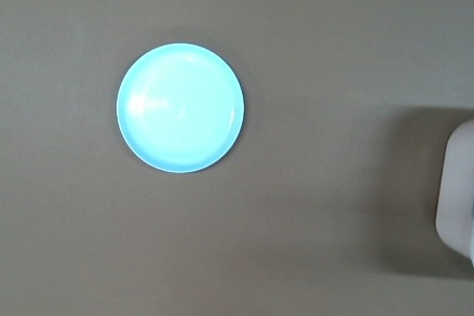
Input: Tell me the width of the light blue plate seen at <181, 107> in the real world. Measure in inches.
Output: 7 in
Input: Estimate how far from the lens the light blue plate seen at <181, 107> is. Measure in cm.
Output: 62 cm
